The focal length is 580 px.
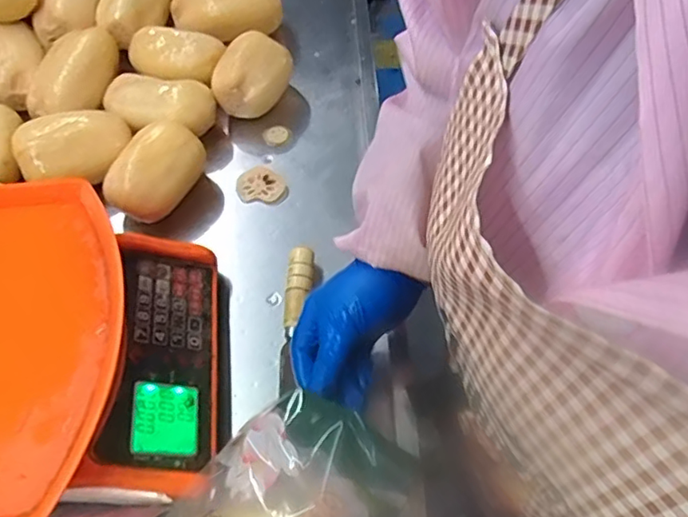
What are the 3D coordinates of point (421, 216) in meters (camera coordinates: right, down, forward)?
(0.055, -0.029, 0.411)

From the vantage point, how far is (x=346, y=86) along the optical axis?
28.94 inches

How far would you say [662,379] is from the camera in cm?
17.2

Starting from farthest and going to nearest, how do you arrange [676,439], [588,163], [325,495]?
[325,495] → [588,163] → [676,439]

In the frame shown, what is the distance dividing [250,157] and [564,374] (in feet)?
1.744

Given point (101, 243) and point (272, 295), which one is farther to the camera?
point (272, 295)

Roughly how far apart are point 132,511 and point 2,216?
0.280 meters

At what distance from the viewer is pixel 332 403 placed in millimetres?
460

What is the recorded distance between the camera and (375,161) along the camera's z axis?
1.512 feet

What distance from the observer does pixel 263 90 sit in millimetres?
677

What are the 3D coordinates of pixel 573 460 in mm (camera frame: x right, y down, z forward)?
(92, 81, 229)

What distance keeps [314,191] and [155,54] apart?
250 millimetres

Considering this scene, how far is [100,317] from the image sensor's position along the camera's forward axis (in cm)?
46.7

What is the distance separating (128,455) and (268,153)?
1.230ft

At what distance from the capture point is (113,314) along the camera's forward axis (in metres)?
0.456

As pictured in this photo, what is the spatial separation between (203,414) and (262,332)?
0.357 feet

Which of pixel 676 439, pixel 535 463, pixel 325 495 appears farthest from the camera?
pixel 325 495

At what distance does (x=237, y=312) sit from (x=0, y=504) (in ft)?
0.878

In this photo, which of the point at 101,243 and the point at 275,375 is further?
the point at 275,375

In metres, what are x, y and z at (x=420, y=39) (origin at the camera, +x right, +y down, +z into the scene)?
(0.057, -0.163, 0.434)

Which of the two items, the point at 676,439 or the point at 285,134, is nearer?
the point at 676,439

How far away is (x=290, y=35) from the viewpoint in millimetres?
800

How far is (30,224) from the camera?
0.509m
